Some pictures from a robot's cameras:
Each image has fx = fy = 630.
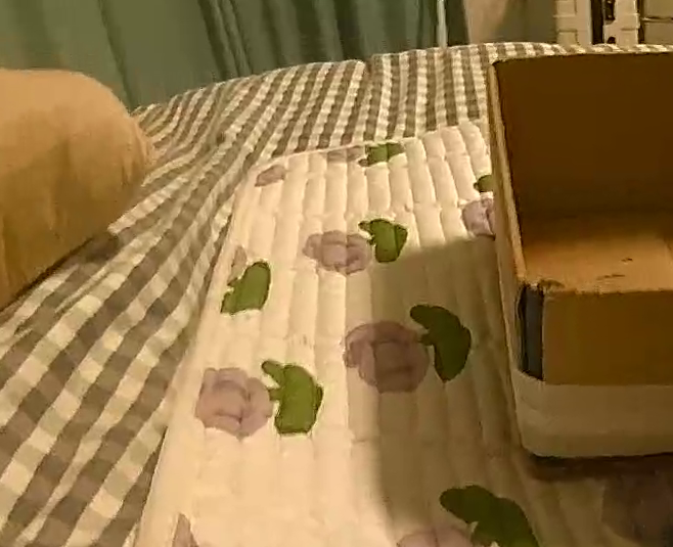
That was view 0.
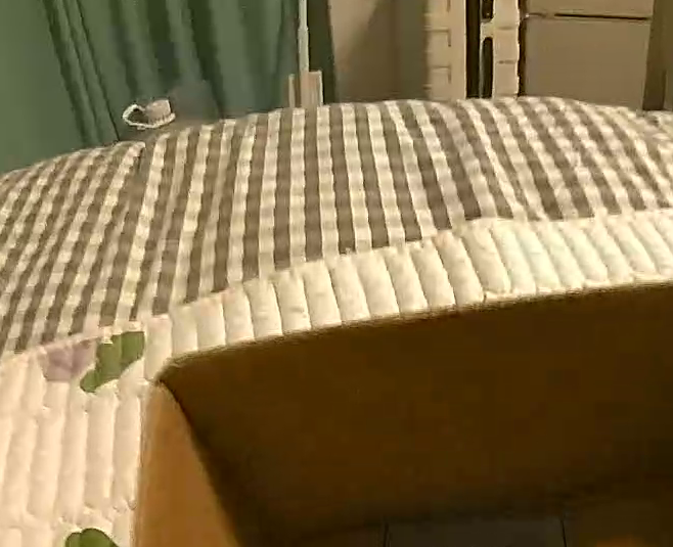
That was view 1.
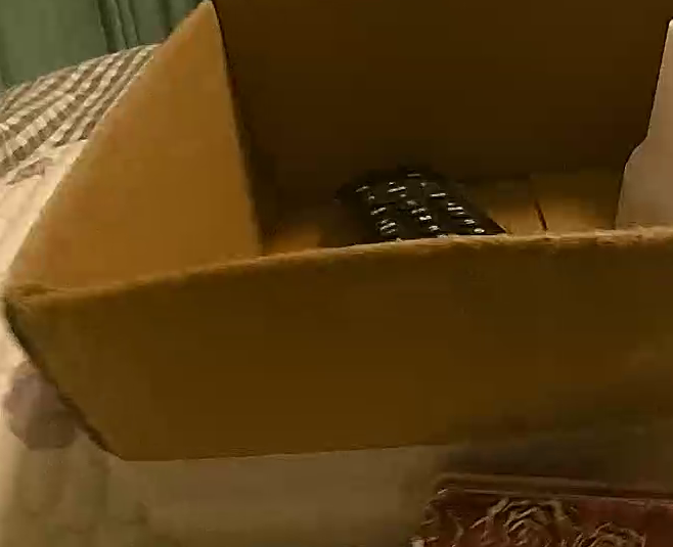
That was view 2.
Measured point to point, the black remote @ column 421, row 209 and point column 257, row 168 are 9.0 cm apart.
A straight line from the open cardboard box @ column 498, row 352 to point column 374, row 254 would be 2.7 cm long.
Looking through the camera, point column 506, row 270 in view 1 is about 31.9 cm away.
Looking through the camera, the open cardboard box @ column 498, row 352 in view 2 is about 9.4 cm away.
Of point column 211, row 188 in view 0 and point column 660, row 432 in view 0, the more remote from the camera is point column 211, row 188 in view 0.
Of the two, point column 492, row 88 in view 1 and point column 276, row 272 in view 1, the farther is point column 492, row 88 in view 1.
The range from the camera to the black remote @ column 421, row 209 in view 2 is 21.8 cm.
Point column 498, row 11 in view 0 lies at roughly 213.9 cm from the camera.
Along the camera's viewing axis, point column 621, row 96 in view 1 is 182.9 cm out.
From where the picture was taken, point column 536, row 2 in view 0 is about 191.3 cm away.
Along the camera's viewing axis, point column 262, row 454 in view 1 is 18.2 cm out.
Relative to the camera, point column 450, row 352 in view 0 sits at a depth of 29.8 cm.
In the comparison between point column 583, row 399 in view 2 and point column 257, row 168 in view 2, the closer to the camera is point column 583, row 399 in view 2.
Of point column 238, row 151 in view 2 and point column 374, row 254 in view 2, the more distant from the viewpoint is point column 238, row 151 in view 2.
